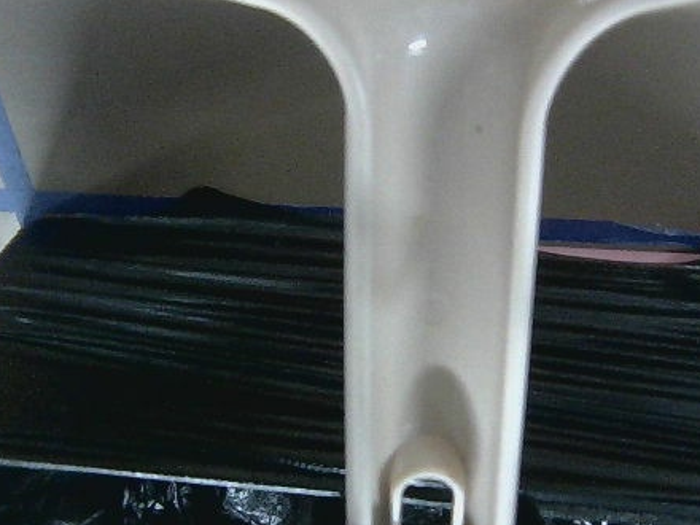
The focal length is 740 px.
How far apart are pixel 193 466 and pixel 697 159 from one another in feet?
0.561

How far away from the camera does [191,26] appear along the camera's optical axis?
21.1 cm

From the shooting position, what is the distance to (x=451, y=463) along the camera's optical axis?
13.4cm

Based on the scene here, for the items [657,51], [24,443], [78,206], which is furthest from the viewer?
[78,206]

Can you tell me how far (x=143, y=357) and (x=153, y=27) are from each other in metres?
0.093

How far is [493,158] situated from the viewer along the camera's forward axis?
0.131m

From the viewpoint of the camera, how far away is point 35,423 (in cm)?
18.7

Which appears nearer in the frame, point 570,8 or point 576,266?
point 570,8

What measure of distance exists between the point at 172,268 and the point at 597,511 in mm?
141

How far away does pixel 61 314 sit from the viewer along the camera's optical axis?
21.7 cm

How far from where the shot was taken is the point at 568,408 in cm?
19.0

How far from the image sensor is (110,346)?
20.6 cm

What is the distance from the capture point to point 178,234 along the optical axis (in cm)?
24.6

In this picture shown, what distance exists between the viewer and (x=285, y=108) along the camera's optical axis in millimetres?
225

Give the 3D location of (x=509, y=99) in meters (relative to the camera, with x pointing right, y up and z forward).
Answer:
(0.029, 0.029, 0.132)

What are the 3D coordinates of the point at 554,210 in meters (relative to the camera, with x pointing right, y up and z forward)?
(0.067, 0.017, 0.242)

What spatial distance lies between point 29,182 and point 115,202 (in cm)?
2.9

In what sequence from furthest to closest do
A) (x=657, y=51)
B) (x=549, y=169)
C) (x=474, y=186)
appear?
1. (x=549, y=169)
2. (x=657, y=51)
3. (x=474, y=186)

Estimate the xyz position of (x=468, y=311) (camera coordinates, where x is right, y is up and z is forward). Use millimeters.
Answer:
(21, -9, 133)

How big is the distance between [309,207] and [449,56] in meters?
0.122

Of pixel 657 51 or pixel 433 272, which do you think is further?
pixel 657 51

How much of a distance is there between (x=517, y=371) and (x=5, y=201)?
20.2 cm

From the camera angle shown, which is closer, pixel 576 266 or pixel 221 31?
pixel 221 31
